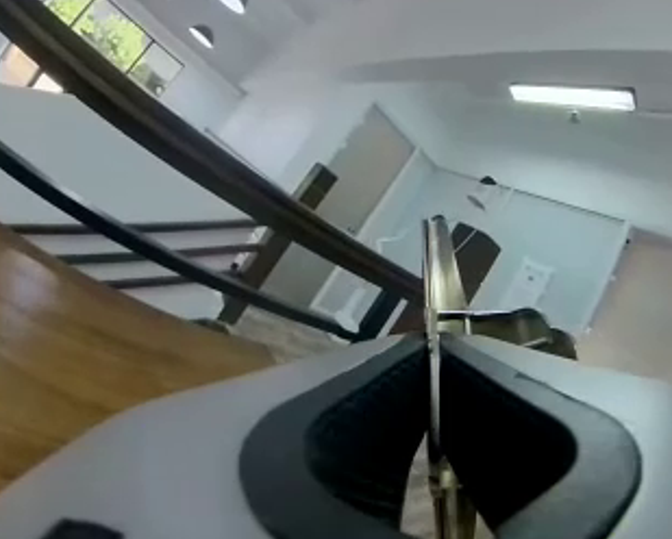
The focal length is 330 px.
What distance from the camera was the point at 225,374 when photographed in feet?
1.847

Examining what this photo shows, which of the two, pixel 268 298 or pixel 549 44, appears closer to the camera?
pixel 268 298

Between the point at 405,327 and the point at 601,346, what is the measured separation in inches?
87.02

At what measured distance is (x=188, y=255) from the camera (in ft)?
7.093

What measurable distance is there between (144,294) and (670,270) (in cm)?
392.4

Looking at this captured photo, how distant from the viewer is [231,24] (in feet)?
16.578

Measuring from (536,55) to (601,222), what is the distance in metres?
2.061

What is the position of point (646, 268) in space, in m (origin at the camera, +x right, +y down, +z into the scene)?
(2.556, 0.167, 2.051)

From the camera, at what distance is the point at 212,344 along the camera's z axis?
2.033 ft

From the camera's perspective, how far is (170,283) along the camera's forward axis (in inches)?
86.24

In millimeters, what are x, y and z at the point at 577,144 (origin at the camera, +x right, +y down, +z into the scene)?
(2443, -1179, 2588)

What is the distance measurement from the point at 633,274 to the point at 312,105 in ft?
11.821

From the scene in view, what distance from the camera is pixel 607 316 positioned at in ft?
7.362

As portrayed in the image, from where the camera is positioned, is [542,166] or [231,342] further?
[542,166]

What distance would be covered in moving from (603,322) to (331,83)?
3458 millimetres

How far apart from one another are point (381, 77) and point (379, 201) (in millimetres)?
1698

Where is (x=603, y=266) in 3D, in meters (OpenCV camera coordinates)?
(2.258, 0.104, 2.289)

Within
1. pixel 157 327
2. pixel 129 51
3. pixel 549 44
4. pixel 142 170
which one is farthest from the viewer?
pixel 129 51

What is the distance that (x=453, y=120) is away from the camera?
3744 millimetres

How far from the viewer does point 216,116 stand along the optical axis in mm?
6189

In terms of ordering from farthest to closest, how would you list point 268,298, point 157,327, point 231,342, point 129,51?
point 129,51
point 268,298
point 231,342
point 157,327

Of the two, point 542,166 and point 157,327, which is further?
point 542,166

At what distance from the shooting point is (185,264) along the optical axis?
67.6cm
